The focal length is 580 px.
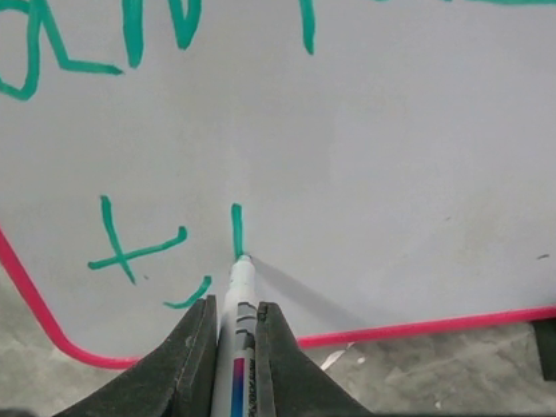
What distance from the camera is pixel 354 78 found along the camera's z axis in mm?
159

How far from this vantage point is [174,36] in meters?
0.148

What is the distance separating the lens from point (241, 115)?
0.164 metres

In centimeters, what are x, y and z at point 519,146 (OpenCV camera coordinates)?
(7.2, -1.8, 17.7)

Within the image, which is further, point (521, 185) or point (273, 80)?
point (521, 185)

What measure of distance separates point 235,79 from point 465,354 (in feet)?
0.526

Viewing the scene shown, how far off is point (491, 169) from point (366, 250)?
48mm

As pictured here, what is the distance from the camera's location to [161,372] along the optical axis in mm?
94

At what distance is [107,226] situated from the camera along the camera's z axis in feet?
0.611

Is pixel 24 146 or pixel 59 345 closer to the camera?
pixel 24 146

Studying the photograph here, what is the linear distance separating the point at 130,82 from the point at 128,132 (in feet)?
0.052

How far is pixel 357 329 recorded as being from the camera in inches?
8.91

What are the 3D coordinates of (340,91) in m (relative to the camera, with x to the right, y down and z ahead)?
(0.017, -0.032, 0.161)

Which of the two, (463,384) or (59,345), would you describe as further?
(463,384)

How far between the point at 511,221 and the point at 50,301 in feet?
0.538

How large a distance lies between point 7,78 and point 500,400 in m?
0.218

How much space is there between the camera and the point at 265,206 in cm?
18.5

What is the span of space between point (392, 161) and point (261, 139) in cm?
4.1

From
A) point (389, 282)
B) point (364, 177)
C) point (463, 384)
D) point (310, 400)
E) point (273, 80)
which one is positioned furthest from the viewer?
point (463, 384)

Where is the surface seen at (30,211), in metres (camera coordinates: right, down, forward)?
(-0.078, 0.001, 0.180)

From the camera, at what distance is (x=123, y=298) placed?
20.8 cm

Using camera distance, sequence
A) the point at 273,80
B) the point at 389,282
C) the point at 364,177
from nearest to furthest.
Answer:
the point at 273,80 → the point at 364,177 → the point at 389,282

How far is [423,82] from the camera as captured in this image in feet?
0.529
